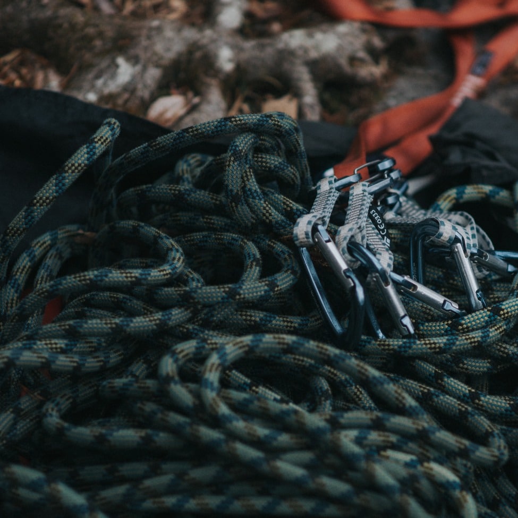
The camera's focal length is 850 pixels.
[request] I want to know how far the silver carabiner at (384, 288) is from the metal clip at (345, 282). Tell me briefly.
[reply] Roughly 2.6 cm.
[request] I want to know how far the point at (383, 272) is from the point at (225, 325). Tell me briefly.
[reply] Roughly 11.1 cm.
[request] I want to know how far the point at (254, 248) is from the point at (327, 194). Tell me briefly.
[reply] Roughly 6.0 cm.
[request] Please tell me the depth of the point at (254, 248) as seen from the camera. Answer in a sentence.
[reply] The point at (254, 248) sits about 55.9 cm away.
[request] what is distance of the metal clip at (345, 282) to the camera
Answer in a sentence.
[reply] I'd estimate 50.3 cm.
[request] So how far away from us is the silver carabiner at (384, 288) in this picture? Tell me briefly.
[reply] Maybe 51.3 cm.
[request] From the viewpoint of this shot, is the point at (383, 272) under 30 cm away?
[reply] nope
